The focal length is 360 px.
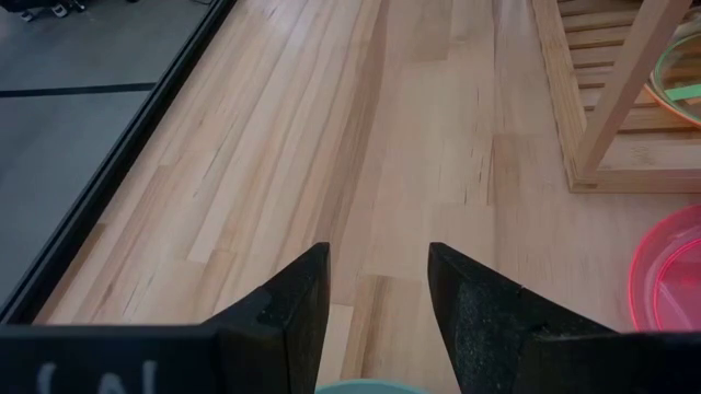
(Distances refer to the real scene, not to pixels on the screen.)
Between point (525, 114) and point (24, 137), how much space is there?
298.8cm

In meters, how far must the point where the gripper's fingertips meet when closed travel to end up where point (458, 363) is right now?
0.035

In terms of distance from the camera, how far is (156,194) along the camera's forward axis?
372 millimetres

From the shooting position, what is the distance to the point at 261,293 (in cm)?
7.2

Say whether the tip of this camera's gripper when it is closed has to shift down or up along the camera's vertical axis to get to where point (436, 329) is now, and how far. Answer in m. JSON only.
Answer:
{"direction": "down", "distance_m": 0.067}

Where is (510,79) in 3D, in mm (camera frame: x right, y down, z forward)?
(153, -118, 342)

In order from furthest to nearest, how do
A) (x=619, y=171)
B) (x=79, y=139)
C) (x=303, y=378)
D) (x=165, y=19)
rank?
(x=165, y=19) → (x=79, y=139) → (x=619, y=171) → (x=303, y=378)

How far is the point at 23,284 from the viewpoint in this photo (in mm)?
325

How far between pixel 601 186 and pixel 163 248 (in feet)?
1.213

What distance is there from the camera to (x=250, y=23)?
521mm

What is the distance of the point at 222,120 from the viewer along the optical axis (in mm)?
412

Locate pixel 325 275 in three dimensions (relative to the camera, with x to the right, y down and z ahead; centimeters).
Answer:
(-0.7, 1.9, 9.2)

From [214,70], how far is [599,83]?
0.444 metres

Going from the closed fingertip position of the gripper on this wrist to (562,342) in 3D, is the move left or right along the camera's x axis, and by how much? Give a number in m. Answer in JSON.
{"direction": "right", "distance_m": 0.020}

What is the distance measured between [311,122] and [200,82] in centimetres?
19.6

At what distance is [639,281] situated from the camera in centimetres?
22.4

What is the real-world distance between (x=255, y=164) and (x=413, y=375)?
9.57 inches

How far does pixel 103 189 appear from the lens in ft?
1.249

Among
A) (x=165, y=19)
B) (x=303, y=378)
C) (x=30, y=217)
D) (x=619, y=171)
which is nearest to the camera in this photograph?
(x=303, y=378)

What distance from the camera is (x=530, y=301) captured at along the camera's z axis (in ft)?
0.226

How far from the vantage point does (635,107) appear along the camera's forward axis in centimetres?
28.9

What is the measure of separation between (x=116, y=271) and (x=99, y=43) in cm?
330.0

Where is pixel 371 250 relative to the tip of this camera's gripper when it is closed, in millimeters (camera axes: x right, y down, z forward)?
(5, 19, 170)

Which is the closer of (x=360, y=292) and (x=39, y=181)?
(x=360, y=292)

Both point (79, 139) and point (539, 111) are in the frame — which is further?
point (79, 139)

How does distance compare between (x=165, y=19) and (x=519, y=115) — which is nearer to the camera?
(x=519, y=115)

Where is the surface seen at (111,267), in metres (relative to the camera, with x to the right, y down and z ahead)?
(-0.228, 0.063, 0.332)
